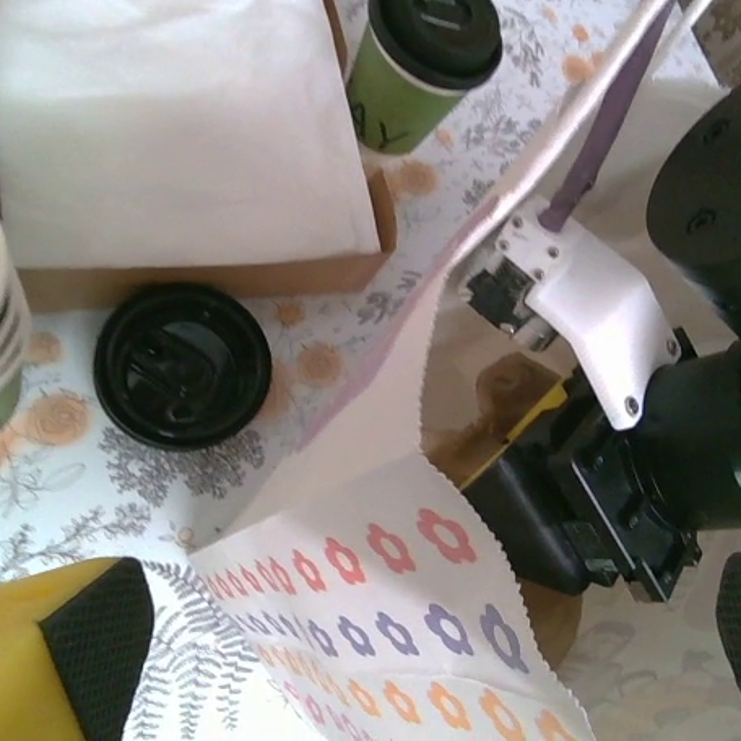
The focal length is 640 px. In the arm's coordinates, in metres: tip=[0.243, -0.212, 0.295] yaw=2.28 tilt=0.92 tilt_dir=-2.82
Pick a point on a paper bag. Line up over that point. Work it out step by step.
Paper bag: pixel (384, 587)
Spot straight below the gripper: (196, 599)
Error right in the image ≈ 0.015 m
Error up in the image ≈ 0.002 m
Image right, in the arm's axes = (cos(yaw), sin(yaw)) = (cos(2.28), sin(2.28)) = (-0.651, 0.759)
Image up, in the arm's axes = (-sin(yaw), cos(yaw)) = (-0.759, -0.651)
Move = error right · image right + error up · image up = 0.015 · (-0.651, 0.759) + 0.002 · (-0.759, -0.651) = (-0.011, 0.010) m
New position = tip + move = (0.243, -0.212) + (-0.011, 0.010) = (0.232, -0.202) m
Length of the move = √((-0.011)² + 0.010²) = 0.015 m
Lined up to begin with (within 0.02 m)? 0.015 < 0.02, so yes
